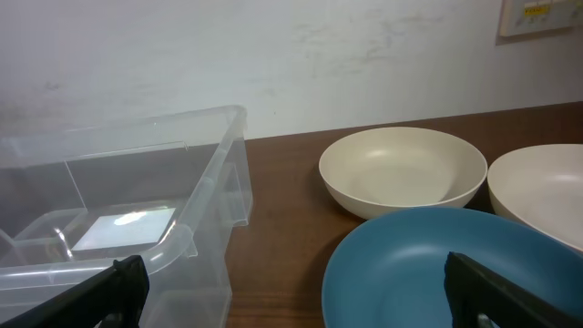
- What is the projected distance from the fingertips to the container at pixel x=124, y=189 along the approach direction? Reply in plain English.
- About 12.7 inches.
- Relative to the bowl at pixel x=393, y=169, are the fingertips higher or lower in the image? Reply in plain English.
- The fingertips are lower in the image.
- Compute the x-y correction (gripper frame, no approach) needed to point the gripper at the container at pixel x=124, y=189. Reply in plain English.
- It's 10.1 inches to the left and 6.1 inches down in the gripper's frame.
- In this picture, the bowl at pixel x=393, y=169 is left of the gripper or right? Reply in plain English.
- Right.
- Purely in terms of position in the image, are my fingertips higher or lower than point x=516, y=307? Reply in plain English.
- In the image, the fingertips appear higher than point x=516, y=307.
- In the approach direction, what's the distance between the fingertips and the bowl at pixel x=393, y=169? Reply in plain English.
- Something like 13.2 inches.
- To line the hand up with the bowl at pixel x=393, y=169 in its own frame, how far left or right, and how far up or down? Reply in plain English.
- Aligning the claw with the bowl at pixel x=393, y=169 in the gripper's frame takes 6.2 inches to the right and 4.9 inches down.
